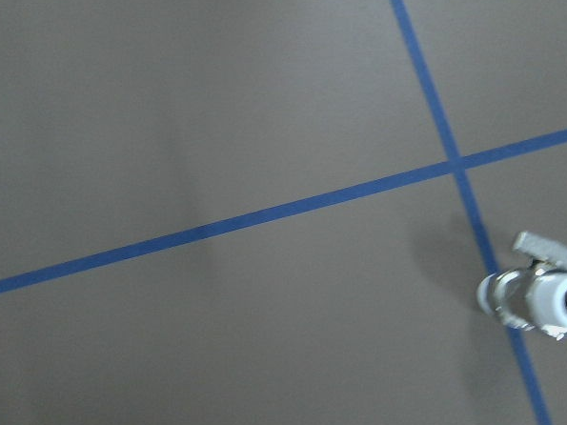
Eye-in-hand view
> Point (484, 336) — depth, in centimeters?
32.6 cm
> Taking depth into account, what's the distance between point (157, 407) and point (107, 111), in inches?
9.1 in
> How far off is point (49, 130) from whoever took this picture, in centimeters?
35.1 cm
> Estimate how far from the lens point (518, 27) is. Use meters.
0.348 m
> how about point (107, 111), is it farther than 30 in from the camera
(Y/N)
N
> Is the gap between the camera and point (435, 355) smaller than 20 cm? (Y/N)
N
